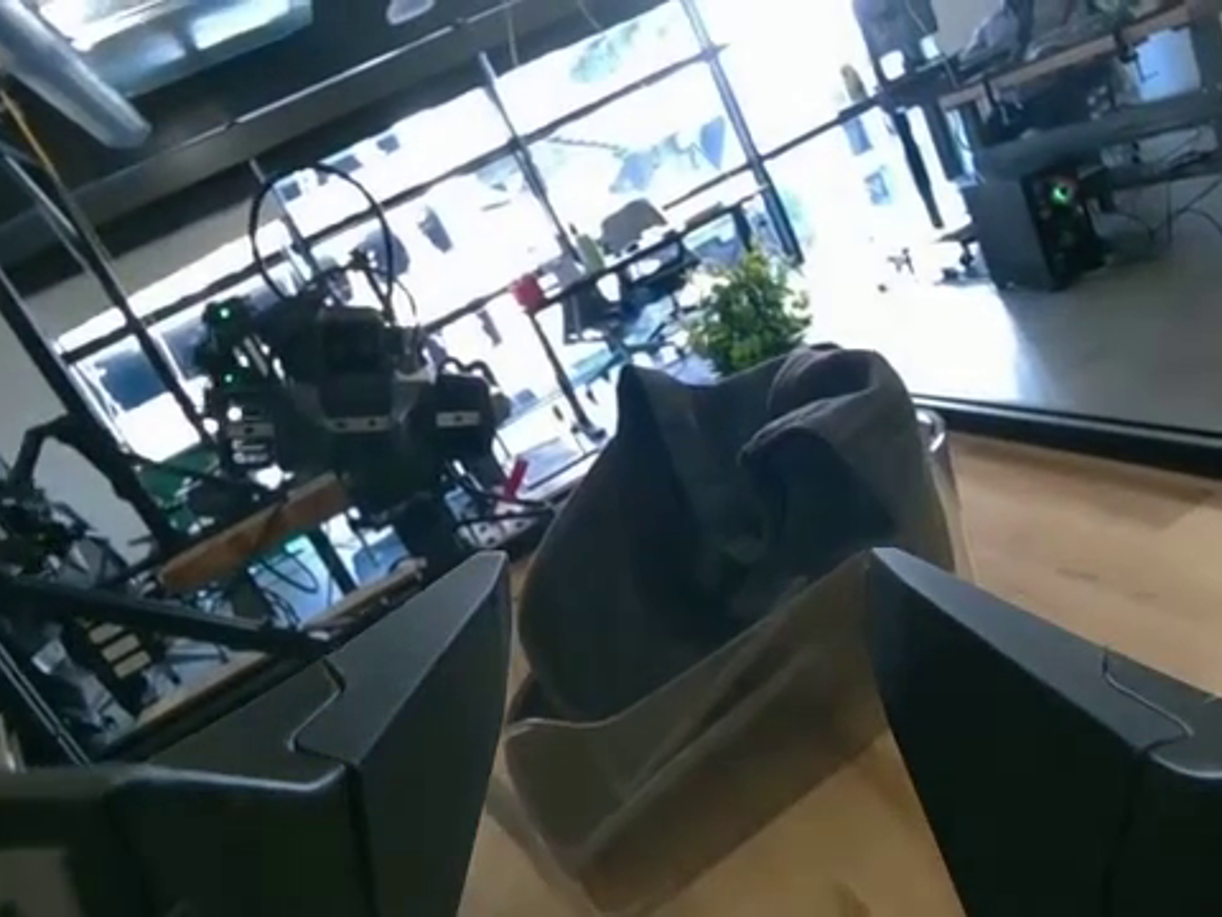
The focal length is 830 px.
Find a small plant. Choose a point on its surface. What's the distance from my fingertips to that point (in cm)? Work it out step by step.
Where the fingertips would meet: at (706, 600), depth ~ 10.9 cm
Small plant: at (749, 322), depth ~ 71.5 cm
Ahead = object depth - fingertip depth = 71.5 - 10.9 = 60.6 cm
Right of the fingertips ~ 9.6 cm
Down from the fingertips ~ -13.6 cm
Distance = sqrt(ahead**2 + right**2 + down**2) = sqrt(60.6**2 + 9.6**2 + (-13.6)**2) = 62.8 cm
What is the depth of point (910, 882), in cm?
29.1
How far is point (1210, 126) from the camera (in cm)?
300.2
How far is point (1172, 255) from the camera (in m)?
3.322
